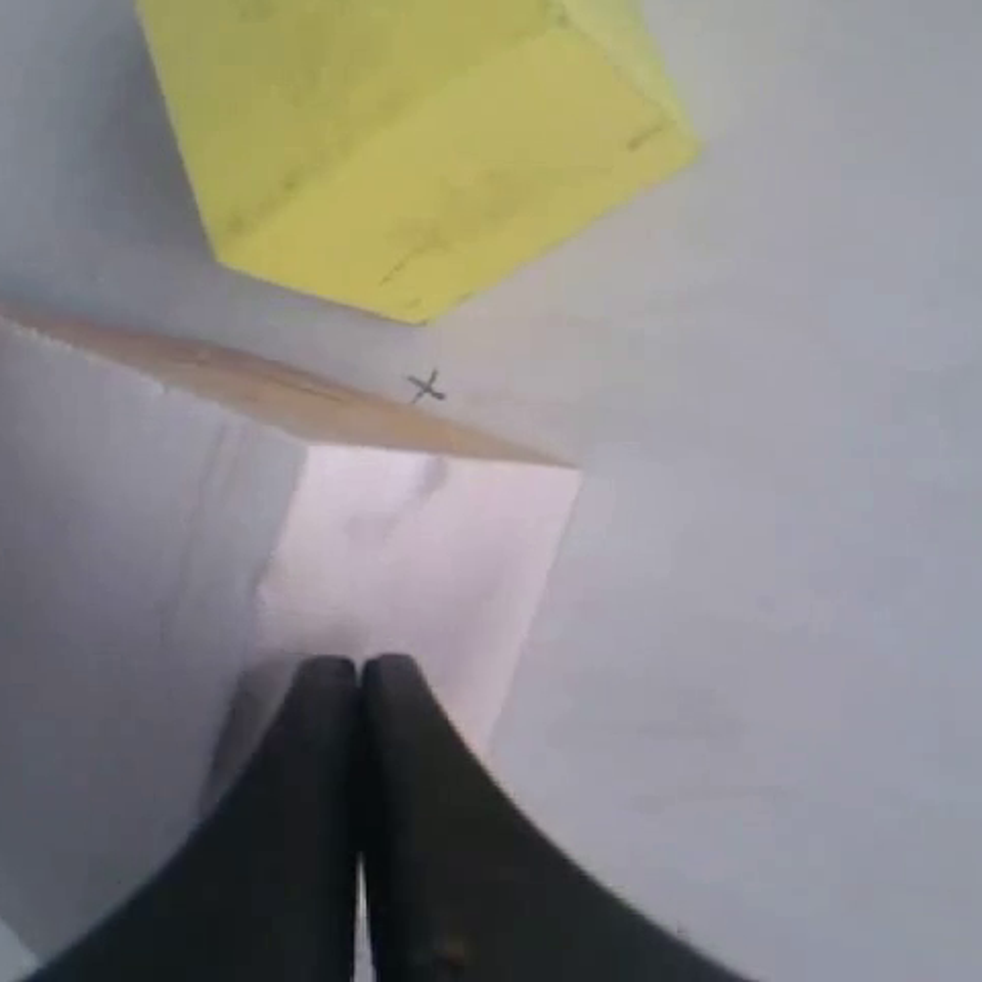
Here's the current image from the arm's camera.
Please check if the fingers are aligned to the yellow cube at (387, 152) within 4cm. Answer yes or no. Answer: No.
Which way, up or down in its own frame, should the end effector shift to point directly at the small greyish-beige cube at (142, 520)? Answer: Shift up.
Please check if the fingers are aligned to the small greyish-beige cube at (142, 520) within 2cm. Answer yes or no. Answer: No.
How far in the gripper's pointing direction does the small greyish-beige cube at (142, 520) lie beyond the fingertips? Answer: About 1.7cm, forward only.
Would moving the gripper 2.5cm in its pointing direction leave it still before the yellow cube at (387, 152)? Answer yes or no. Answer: Yes.
